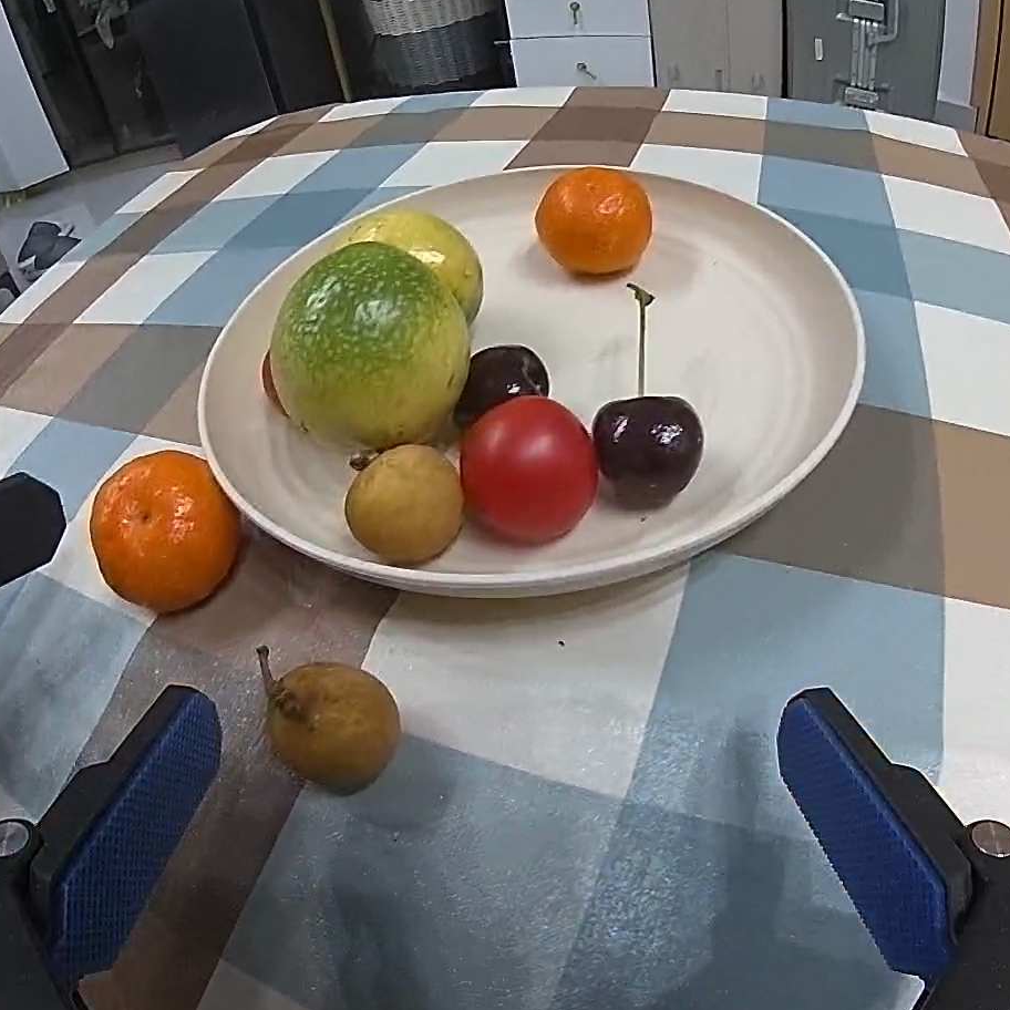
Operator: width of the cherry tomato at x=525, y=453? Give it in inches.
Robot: 1.2
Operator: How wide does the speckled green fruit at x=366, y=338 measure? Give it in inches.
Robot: 1.8
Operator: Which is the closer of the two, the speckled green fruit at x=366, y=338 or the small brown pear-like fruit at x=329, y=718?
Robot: small brown pear-like fruit
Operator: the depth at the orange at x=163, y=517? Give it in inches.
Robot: 6.0
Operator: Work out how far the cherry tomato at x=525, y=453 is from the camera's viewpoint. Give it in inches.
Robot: 5.7
